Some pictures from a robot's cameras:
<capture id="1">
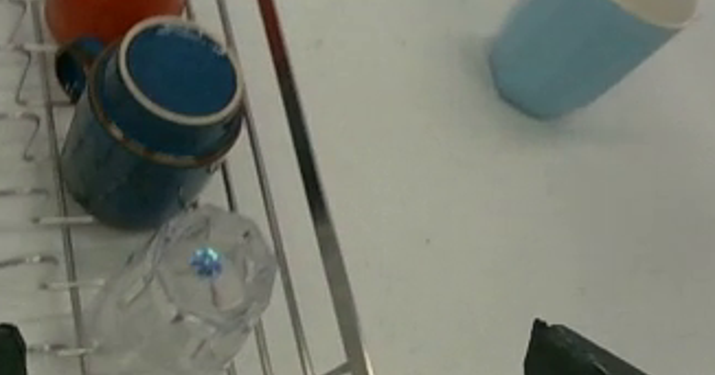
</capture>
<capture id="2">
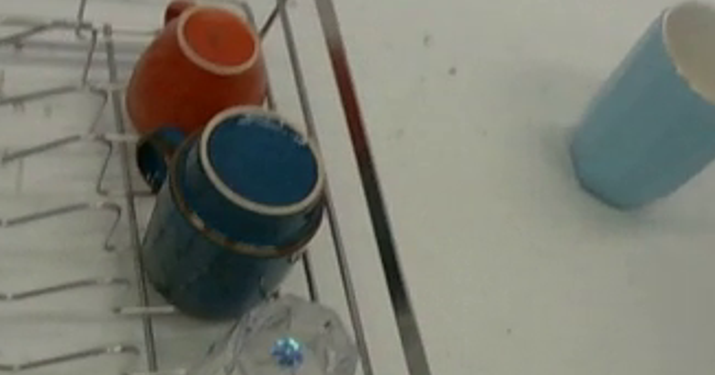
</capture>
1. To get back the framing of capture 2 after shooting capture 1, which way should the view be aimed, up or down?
up
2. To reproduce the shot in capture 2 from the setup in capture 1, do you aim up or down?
up
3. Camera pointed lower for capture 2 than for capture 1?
no
